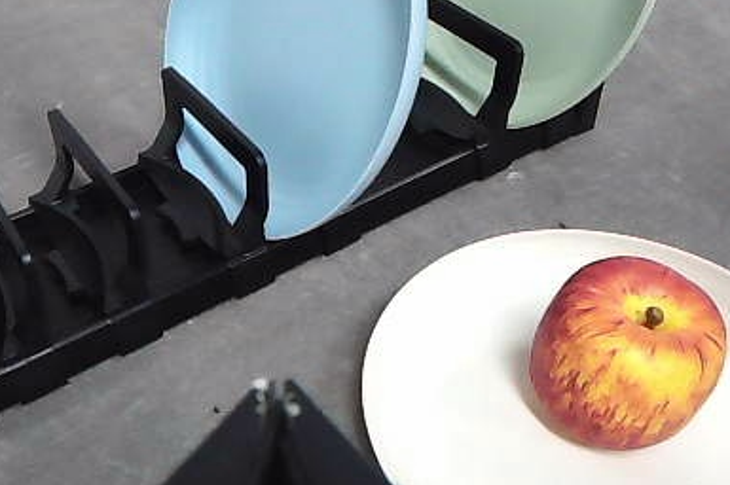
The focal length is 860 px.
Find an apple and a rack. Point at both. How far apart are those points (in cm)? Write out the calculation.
Apple: pixel (630, 338), depth ≈ 33.7 cm
Rack: pixel (27, 296), depth ≈ 40.1 cm
Difference in the image plane ≈ 25.4 cm
Depth difference = 40.1 - 33.7 = 6.4 cm
Distance = sqrt(difference in the image plane^2 + depth difference^2) = sqrt(25.4^2 + 6.4^2) = 26.2 cm
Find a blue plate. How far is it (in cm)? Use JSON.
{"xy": [296, 6], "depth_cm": 45.6}
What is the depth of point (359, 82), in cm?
41.6
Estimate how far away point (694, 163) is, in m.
0.505
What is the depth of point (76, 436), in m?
0.396
